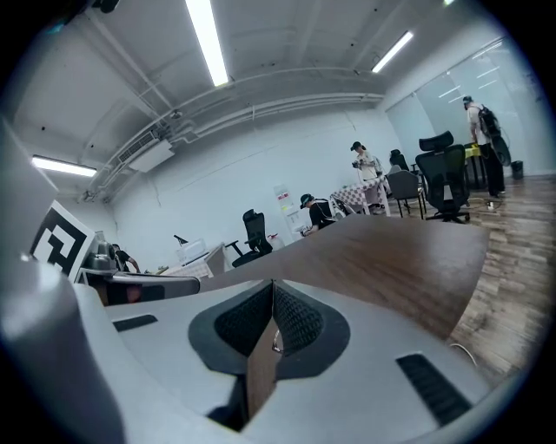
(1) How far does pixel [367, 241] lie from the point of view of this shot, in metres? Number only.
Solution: 0.460
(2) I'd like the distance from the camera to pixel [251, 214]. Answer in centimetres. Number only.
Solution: 198.5
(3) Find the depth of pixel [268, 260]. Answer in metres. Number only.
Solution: 0.711
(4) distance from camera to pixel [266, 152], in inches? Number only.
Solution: 95.8
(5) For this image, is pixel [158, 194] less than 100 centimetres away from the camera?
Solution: No.
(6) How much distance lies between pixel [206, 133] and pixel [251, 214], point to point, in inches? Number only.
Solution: 65.7
